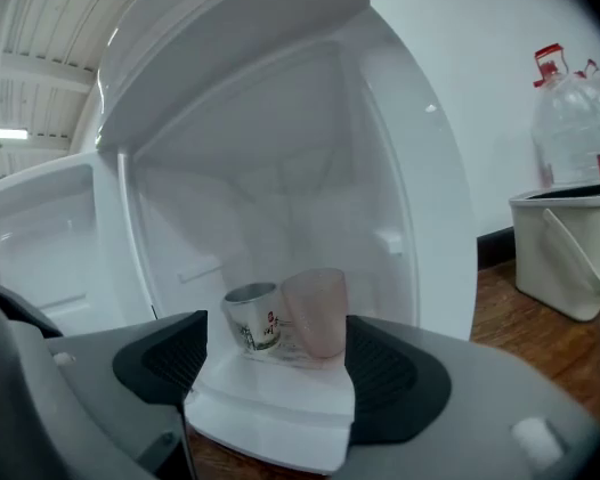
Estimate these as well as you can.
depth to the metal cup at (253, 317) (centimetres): 21
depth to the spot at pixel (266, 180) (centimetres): 28
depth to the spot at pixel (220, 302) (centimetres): 23
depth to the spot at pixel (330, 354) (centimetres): 20
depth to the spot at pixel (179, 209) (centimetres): 19
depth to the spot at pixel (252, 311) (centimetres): 21
